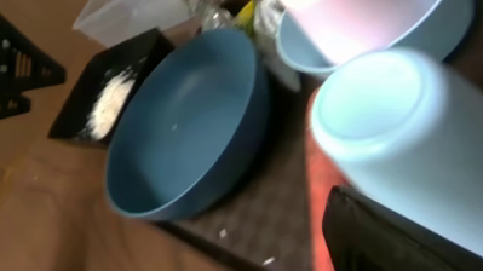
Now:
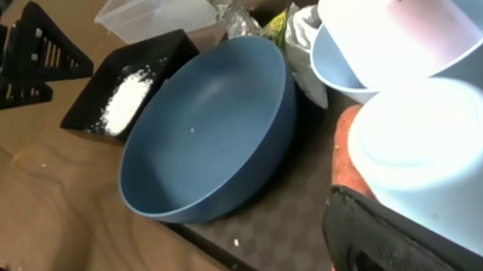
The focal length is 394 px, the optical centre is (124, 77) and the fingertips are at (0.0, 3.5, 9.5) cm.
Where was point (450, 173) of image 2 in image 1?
[401, 140]
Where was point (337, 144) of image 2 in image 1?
[307, 126]
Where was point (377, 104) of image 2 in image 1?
[334, 80]
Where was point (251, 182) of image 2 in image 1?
[231, 171]
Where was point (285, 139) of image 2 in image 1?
[260, 126]
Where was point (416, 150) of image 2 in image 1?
[370, 121]
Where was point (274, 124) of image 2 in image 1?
[247, 111]
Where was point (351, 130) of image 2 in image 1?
[313, 107]
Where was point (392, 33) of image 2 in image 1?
[348, 9]
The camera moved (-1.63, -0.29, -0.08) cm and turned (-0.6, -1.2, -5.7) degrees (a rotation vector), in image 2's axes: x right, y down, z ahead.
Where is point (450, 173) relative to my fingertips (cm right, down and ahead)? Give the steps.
Match in image 1: (401, 140)
Lens distortion: small
Corrected for the turn = (401, 140) rotated by (0.6, 1.2, 5.7) degrees = (405, 165)
Parallax in x = 405 - 450 = -45 px
Pixels from centre = 405 - 124 = 281 px
Depth = (focal length · move right - pixels from centre · move ahead) / parallax = (394 · (-1.63) - 281 · (-0.08)) / (-45) = (-642.22 - (-22.48)) / (-45) = -619.74 / (-45) = 13.8 cm
Right of the camera ≈ 11.6 cm
Down from the camera ≈ 3.4 cm
From the fingertips = (right, down, depth) - fingertips = (11.6, 3.4, 13.8) - (0.0, 3.5, 9.5) = (11.6, -0.1, 4.3) cm
Would closing now pinch that exact spot? no
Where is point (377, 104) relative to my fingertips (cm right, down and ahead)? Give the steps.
Match in image 1: (334, 80)
Lens distortion: small
Corrected for the turn = (334, 80) rotated by (0.6, 1.2, 5.7) degrees = (343, 97)
Parallax in x = 343 - 377 = -34 px
Pixels from centre = 343 - 124 = 219 px
Depth = (focal length · move right - pixels from centre · move ahead) / parallax = (394 · (-1.63) - 219 · (-0.08)) / (-34) = (-642.22 - (-17.52)) / (-34) = -624.7 / (-34) = 18.4 cm
Right of the camera = (x - centre x) · depth / focal length = (377 - 124) · 18.4 / 394 = 11.8 cm
Down from the camera = (y - centre y) · depth / focal length = (104 - 77) · 18.4 / 394 = 1.3 cm
From the fingertips = (right, down, depth) - fingertips = (11.8, 1.3, 18.4) - (0.0, 3.5, 9.5) = (11.8, -2.2, 8.9) cm
Would closing now pinch that exact spot? no
